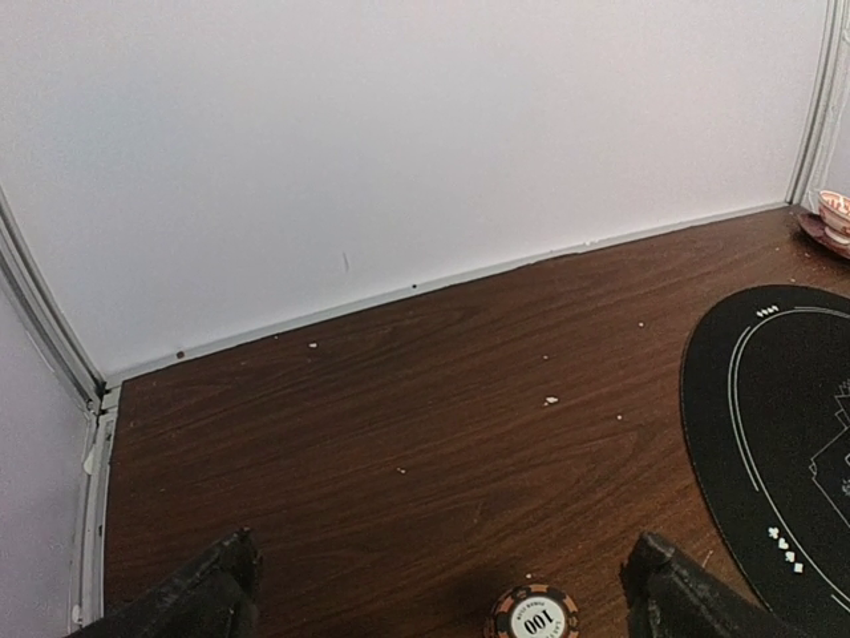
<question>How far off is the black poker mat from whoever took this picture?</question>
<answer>336 millimeters.</answer>
